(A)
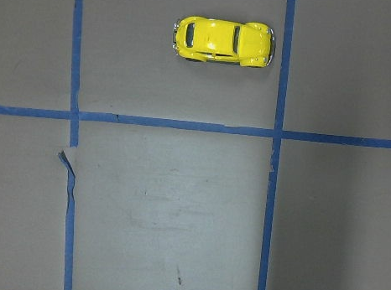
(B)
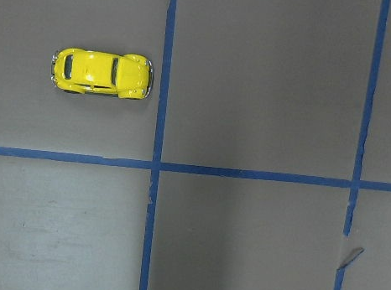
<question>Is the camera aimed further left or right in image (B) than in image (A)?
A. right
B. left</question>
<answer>A. right</answer>
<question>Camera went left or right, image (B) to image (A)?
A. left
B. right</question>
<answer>A. left</answer>
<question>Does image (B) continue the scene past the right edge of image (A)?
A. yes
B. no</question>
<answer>A. yes</answer>
